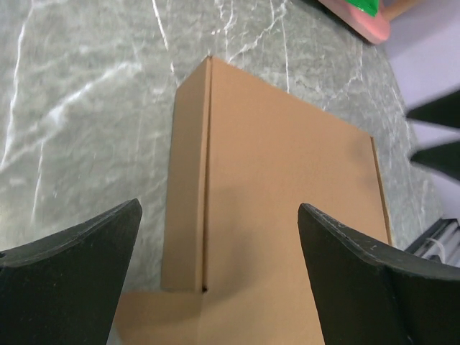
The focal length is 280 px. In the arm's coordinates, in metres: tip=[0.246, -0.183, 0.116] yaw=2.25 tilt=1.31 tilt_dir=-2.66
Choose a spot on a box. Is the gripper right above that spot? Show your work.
Box: pixel (256, 152)
Spot straight below the gripper: (144, 232)
Error right in the image ≈ 0.062 m
Error up in the image ≈ 0.063 m
Image right, in the arm's axes = (cos(yaw), sin(yaw)) = (cos(2.25), sin(2.25)) = (-0.628, 0.778)
Image up, in the arm's axes = (-sin(yaw), cos(yaw)) = (-0.778, -0.628)
Move = error right * image right + error up * image up = 0.062 * (-0.628, 0.778) + 0.063 * (-0.778, -0.628) = (-0.088, 0.009) m
Goal = tip + move = (0.246, -0.183) + (-0.088, 0.009) = (0.158, -0.174) m
Distance to move = sqrt((-0.088)^2 + 0.009^2) = 0.088 m
Lined up (within 0.02 m)? 0.088 >= 0.02, so no
